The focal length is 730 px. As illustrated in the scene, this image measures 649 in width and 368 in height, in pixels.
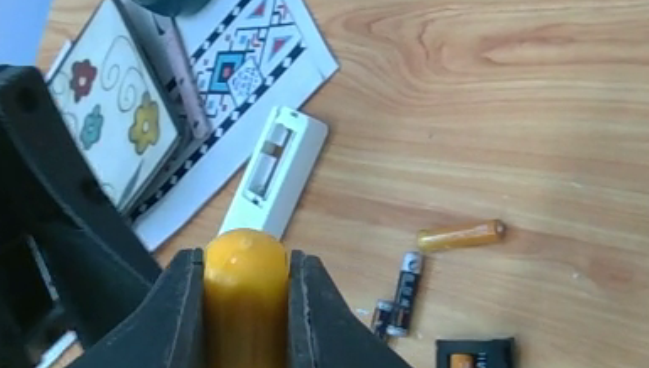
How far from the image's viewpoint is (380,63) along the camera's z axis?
1.408 feet

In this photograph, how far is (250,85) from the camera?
1.644 feet

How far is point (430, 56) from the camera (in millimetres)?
405

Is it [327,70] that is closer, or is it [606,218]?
[606,218]

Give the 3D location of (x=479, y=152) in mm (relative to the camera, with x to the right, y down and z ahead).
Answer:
(76, -16, 371)

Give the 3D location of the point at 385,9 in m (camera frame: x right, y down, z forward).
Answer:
(0.035, -0.104, 0.436)

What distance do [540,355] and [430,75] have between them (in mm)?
158

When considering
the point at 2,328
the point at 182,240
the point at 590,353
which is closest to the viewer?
the point at 2,328

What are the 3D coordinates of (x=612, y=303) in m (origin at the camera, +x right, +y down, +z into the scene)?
(0.118, 0.049, 0.313)

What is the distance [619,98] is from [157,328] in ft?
0.93

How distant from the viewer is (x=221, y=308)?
0.12 m

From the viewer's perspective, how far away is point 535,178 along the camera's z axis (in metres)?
0.35

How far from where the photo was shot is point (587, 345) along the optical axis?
31.5 cm

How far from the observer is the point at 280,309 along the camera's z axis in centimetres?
12.3

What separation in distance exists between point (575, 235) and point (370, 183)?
0.12m

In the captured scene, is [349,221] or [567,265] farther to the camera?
[349,221]

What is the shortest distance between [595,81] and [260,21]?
24.8cm

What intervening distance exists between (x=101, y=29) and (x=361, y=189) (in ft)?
1.10

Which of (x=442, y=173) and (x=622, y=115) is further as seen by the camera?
(x=442, y=173)

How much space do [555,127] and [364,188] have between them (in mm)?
111

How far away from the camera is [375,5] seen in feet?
1.45

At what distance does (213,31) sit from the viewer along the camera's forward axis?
1.789ft

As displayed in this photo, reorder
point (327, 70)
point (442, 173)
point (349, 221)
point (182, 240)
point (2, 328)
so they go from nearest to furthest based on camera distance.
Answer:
point (2, 328), point (442, 173), point (349, 221), point (327, 70), point (182, 240)
